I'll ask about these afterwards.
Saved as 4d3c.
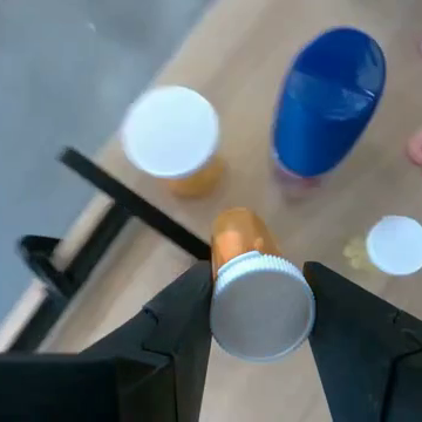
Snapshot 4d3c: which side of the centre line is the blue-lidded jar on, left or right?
right
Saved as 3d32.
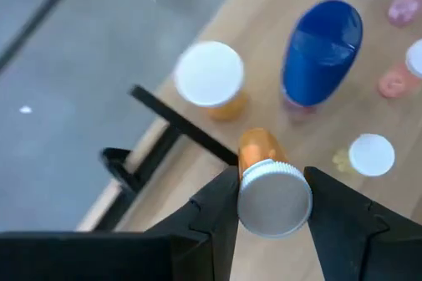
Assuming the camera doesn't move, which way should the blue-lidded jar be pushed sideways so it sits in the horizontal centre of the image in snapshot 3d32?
left
